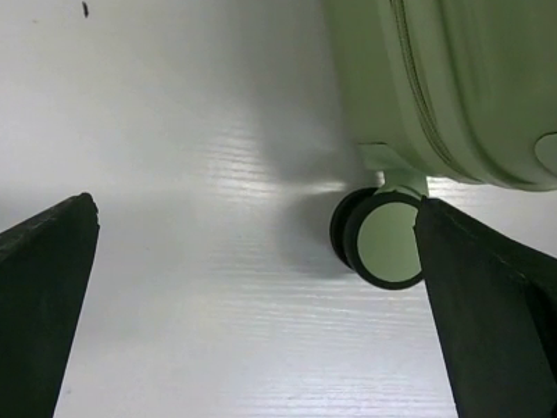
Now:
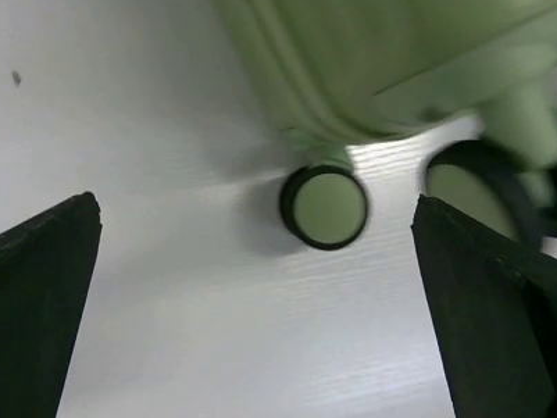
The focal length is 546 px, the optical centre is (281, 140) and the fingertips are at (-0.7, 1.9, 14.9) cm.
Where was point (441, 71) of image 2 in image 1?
out of view
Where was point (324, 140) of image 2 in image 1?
[418, 167]
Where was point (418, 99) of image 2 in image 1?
out of view
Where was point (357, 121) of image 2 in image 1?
[493, 158]
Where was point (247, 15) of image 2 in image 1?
[385, 3]
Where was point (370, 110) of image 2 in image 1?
[521, 149]
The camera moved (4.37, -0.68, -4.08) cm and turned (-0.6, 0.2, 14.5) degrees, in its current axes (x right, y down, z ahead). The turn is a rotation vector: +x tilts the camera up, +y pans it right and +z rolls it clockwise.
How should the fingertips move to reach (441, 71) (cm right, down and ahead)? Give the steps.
Match in image 1: out of view, so can't triangulate
Depth ≈ 18.2 cm
Right of the camera = (x − centre x) × depth / focal length = (441 − 281) × 18.2 / 546 = 5.3 cm
Down from the camera = (y − centre y) × depth / focal length = (71 − 140) × 18.2 / 546 = -2.3 cm
Offset = (right, down, depth) − fingertips = (5.3, -2.3, 18.2) − (-0.7, 1.9, 14.9) = (6.0, -4.2, 3.3) cm
Between the fingers? no
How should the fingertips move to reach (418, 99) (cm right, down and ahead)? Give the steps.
Match in image 1: out of view, so can't triangulate
Depth ≈ 20.1 cm
Right of the camera = (x − centre x) × depth / focal length = (418 − 281) × 20.1 / 546 = 5.0 cm
Down from the camera = (y − centre y) × depth / focal length = (99 − 140) × 20.1 / 546 = -1.5 cm
Offset = (right, down, depth) − fingertips = (5.0, -1.5, 20.1) − (-0.7, 1.9, 14.9) = (5.7, -3.4, 5.2) cm
Between the fingers? no
